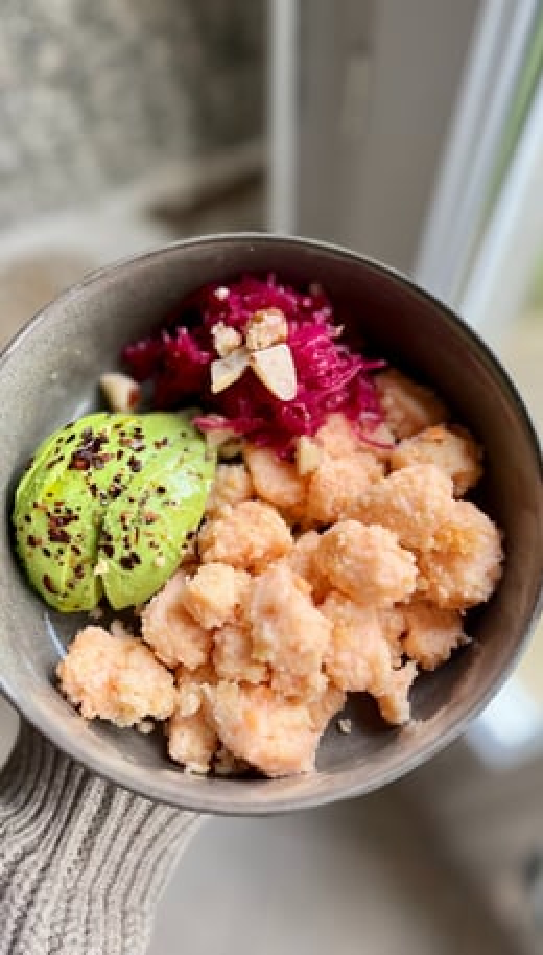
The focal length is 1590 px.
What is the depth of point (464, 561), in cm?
43.6
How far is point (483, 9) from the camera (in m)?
0.557
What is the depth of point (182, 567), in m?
0.448
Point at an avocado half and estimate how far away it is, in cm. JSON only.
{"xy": [111, 506], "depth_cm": 43.9}
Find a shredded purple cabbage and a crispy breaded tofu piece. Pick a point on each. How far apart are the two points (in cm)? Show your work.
Shredded purple cabbage: at (249, 396), depth ≈ 45.1 cm
Crispy breaded tofu piece: at (289, 632), depth ≈ 41.8 cm
Gap in the image plane ≈ 6.5 cm
Depth gap = 45.1 - 41.8 = 3.3 cm
Total distance = √(gap in the image plane² + depth gap²) = √(6.5² + 3.3²) = 7.3 cm
